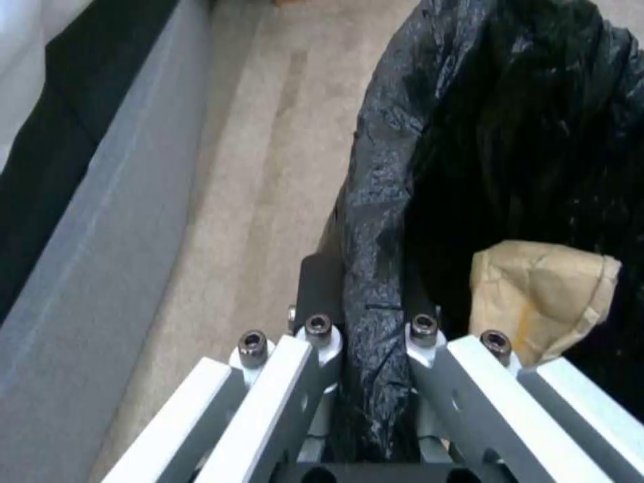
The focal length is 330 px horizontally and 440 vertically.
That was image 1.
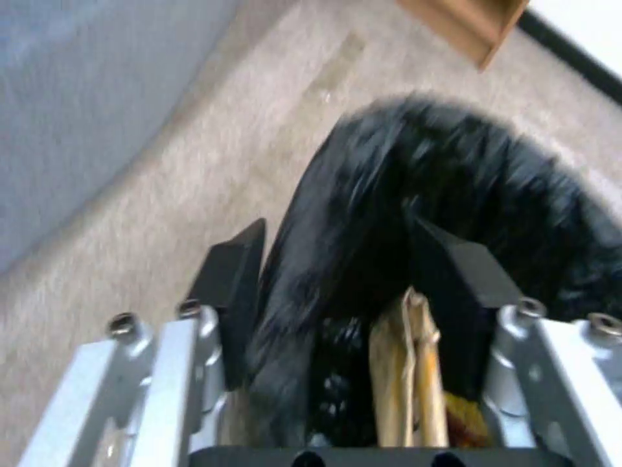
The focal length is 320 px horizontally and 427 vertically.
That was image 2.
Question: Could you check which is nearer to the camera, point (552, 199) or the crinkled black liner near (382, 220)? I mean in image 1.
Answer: the crinkled black liner near (382, 220)

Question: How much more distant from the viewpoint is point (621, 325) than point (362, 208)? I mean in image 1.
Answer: ~7.9 cm

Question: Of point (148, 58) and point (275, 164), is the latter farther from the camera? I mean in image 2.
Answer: yep

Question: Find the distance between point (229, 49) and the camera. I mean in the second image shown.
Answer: ~56.2 cm

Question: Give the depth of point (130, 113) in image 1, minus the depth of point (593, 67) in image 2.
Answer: -47.1 cm

